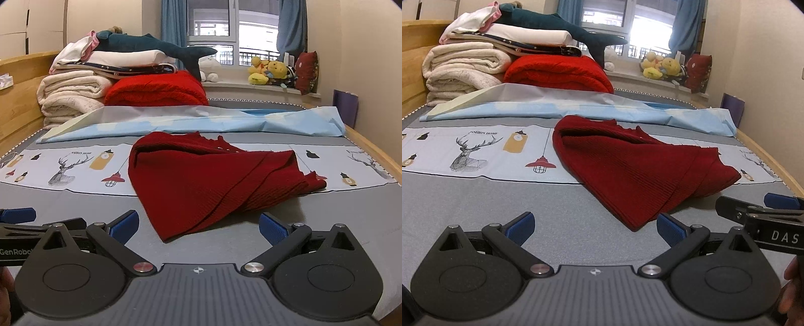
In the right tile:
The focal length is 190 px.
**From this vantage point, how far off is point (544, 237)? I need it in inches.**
I'd say 11.1 inches.

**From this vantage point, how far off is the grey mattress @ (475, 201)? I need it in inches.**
I'd say 12.1 inches.

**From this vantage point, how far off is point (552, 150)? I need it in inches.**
I'd say 20.1 inches.

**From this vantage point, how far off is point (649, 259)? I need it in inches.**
I'd say 10.8 inches.

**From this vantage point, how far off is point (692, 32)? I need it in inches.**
I'd say 58.5 inches.

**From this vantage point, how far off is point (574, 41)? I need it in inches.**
I'd say 35.1 inches.

